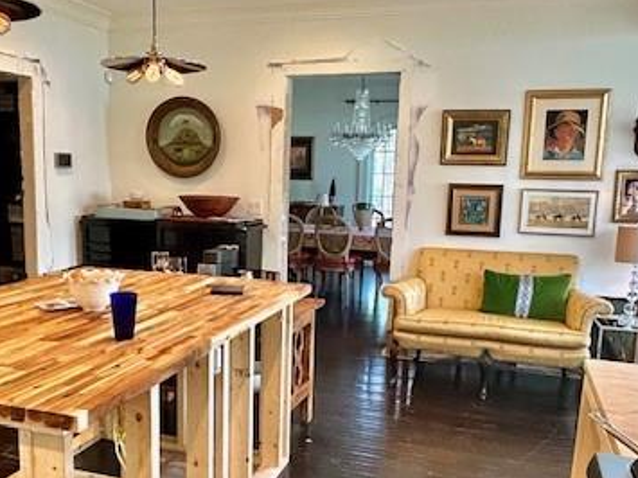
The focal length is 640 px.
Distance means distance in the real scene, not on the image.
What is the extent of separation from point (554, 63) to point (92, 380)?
4.39 metres

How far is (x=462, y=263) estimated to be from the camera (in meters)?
5.02

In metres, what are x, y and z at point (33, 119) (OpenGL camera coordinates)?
(-2.27, 0.94, -4.97)

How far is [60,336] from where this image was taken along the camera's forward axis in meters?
1.90

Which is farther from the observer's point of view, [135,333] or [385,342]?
[385,342]

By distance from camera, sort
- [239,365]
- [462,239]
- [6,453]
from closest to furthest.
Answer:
[239,365], [6,453], [462,239]

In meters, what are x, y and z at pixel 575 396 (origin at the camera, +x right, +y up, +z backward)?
(1.70, -1.06, -4.34)

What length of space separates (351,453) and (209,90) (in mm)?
3590

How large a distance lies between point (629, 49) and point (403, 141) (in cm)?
166

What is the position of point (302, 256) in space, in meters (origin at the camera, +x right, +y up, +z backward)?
(-0.20, -0.20, -7.25)

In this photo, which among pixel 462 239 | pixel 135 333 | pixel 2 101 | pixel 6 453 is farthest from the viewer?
pixel 2 101

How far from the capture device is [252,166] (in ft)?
18.4

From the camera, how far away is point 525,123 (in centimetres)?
498

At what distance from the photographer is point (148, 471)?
1.75 meters

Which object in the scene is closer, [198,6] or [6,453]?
[6,453]

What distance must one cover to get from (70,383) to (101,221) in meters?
4.22

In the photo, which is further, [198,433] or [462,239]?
[462,239]

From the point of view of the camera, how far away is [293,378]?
3.47 m

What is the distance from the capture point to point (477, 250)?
16.6 ft

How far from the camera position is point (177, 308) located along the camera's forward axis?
2.38 metres

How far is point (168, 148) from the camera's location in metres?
5.78

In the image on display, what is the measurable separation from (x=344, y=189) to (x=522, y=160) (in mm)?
5043

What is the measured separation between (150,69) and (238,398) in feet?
5.00
